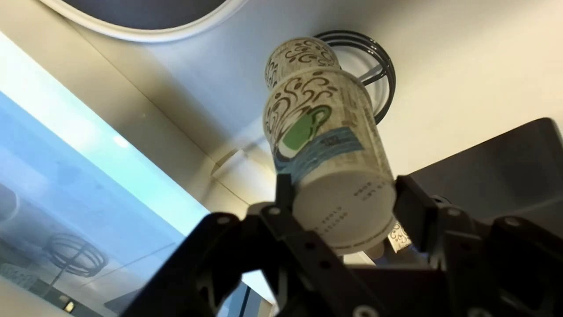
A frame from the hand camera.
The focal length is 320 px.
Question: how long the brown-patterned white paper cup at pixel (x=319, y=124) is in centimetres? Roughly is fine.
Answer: It comes to about 12 centimeters.

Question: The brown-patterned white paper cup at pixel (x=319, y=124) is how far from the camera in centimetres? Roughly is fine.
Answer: Its depth is about 17 centimeters.

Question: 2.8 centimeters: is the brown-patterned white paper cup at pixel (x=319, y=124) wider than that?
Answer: yes

